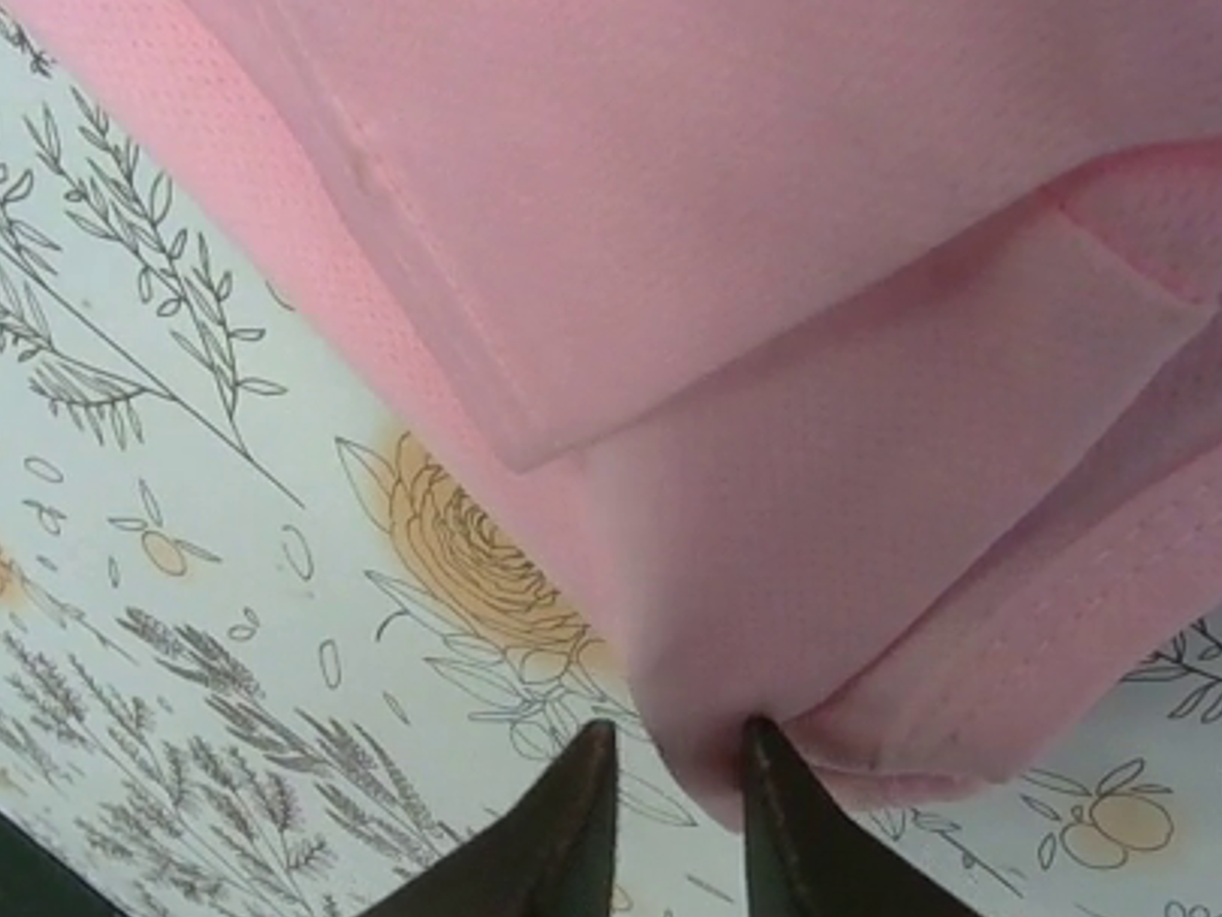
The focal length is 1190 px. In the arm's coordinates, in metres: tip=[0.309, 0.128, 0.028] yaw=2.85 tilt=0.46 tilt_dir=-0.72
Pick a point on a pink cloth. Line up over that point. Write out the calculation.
Pink cloth: pixel (912, 263)
Spot straight below the gripper: (678, 744)
Offset right in the picture: about 0.022 m
Offset up in the picture: about 0.068 m
Picture right, in the arm's axes = (cos(yaw), sin(yaw)) = (cos(2.85), sin(2.85)) = (-0.958, 0.287)
Picture up, in the arm's axes = (-sin(yaw), cos(yaw)) = (-0.287, -0.958)
Move = offset right * picture right + offset up * picture up = 0.022 * (-0.958, 0.287) + 0.068 * (-0.287, -0.958) = (-0.041, -0.059) m
Target = tip + move = (0.309, 0.128) + (-0.041, -0.059) = (0.268, 0.069) m
Distance to move = sqrt((-0.041)^2 + (-0.059)^2) = 0.072 m
Lined up before moving (within 0.02 m)? 0.072 >= 0.02, so no
